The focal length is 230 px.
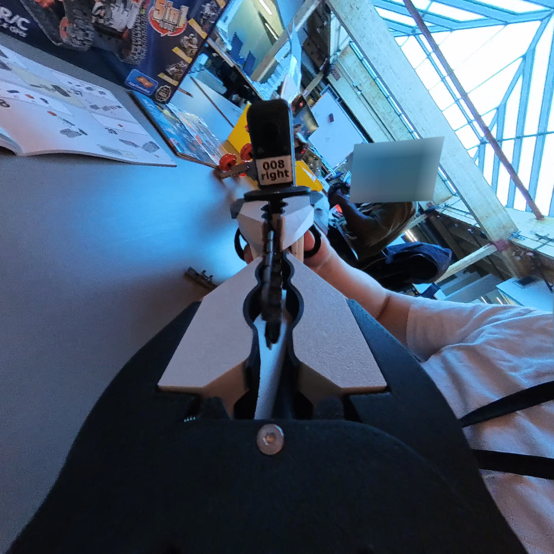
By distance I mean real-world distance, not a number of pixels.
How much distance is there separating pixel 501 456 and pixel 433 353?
0.184 metres

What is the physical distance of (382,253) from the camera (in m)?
1.281

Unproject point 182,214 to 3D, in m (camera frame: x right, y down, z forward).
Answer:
(-0.112, -0.074, 0.273)

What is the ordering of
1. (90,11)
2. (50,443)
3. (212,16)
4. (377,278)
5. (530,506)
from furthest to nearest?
(377,278)
(212,16)
(90,11)
(530,506)
(50,443)

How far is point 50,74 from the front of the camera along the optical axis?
240 millimetres

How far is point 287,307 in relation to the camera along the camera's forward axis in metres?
0.111

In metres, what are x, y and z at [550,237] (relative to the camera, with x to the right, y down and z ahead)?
(5.694, -0.830, 4.830)

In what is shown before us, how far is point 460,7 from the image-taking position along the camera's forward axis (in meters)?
4.733

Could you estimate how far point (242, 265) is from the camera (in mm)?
305

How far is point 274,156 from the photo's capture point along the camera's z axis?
25.3 cm

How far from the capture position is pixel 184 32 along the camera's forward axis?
34.7 centimetres

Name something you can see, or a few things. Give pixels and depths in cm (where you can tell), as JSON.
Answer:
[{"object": "grey tabletop", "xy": [90, 240], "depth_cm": 16.9}, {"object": "dark tread chain", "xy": [271, 288]}, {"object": "glazed roof", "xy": [479, 75]}]

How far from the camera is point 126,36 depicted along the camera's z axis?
299mm

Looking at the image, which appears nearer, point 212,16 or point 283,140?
point 283,140

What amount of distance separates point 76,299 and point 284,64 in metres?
6.136

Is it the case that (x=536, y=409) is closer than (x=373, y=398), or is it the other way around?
(x=373, y=398)

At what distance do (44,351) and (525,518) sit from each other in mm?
349
